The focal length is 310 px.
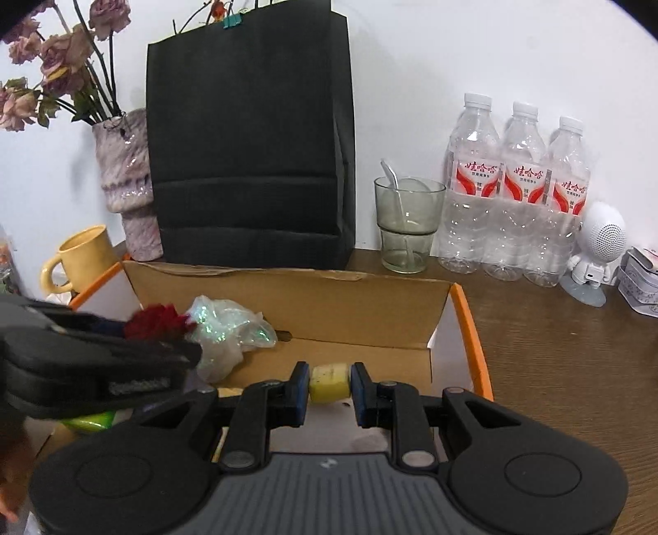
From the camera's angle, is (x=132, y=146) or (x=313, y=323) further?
(x=132, y=146)

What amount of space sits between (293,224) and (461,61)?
295 millimetres

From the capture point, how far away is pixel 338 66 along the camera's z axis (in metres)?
0.24

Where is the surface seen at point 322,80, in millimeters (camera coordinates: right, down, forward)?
(-8, -199, 232)

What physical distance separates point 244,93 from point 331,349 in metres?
0.27

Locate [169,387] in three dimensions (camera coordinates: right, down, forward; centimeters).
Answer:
(-6.8, 3.8, 11.2)

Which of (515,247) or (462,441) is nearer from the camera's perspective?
(462,441)

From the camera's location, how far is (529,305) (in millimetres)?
314

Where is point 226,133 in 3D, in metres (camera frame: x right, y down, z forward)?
(-0.113, -0.178, 0.287)

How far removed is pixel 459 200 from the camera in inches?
12.67

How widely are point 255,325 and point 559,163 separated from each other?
1.248 feet

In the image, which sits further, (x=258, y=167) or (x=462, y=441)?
(x=258, y=167)

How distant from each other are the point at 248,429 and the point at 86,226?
2.786ft

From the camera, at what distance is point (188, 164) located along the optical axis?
316 millimetres

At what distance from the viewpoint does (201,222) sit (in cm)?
35.4

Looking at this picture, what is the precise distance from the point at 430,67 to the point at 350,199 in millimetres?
206

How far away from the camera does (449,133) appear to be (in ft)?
1.07

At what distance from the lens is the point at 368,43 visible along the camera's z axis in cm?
28.4

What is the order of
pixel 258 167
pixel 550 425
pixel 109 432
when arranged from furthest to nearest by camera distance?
pixel 258 167
pixel 550 425
pixel 109 432

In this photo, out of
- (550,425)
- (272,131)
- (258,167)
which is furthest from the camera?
(258,167)

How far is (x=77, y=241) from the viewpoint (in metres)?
0.38

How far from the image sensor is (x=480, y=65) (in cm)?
26.2

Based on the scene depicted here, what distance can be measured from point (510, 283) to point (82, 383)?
42.6 centimetres
